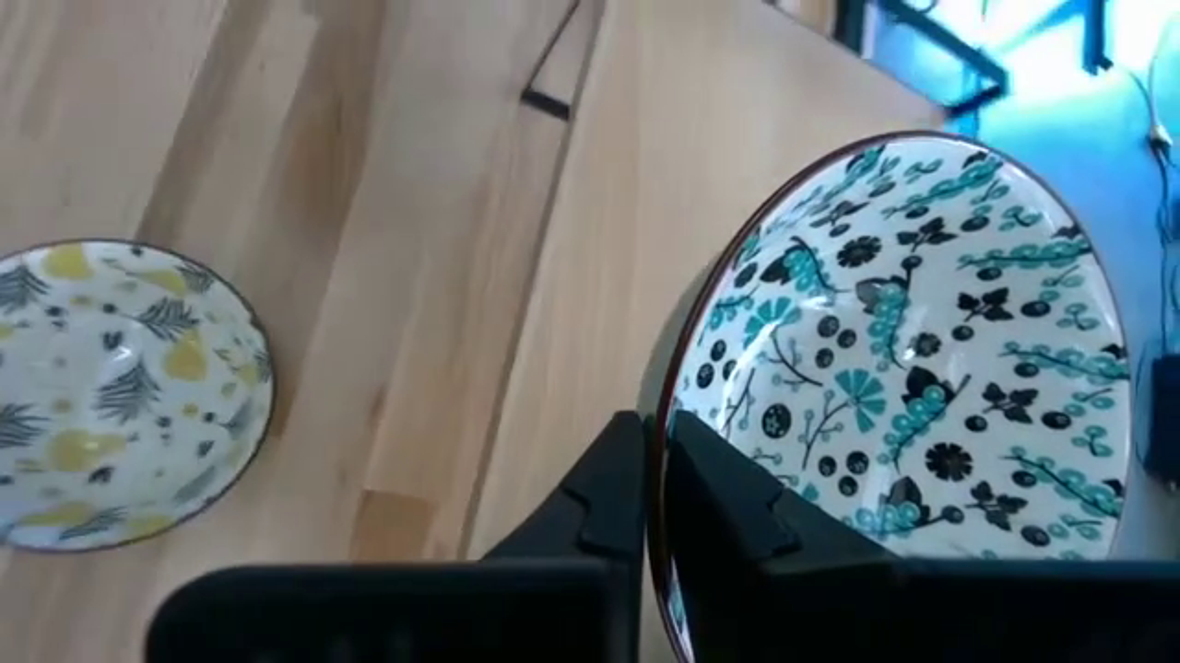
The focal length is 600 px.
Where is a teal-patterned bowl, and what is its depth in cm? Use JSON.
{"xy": [922, 332], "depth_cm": 16.1}
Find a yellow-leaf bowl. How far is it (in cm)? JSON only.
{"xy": [120, 395], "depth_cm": 26.7}
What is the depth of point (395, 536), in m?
0.315
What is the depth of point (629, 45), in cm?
24.5
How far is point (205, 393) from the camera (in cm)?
27.7
